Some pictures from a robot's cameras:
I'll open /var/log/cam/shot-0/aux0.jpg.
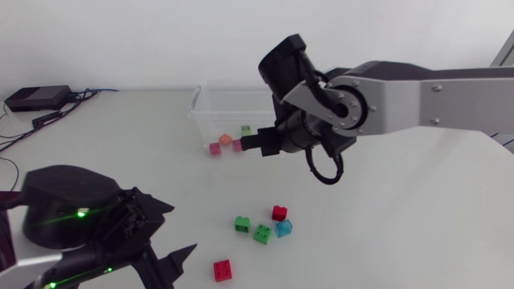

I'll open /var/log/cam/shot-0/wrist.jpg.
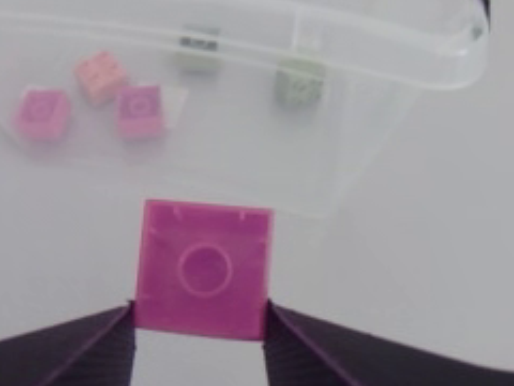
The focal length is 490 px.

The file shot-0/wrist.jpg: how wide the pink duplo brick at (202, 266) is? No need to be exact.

About 3 centimetres.

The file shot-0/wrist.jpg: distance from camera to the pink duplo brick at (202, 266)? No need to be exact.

About 11 centimetres.

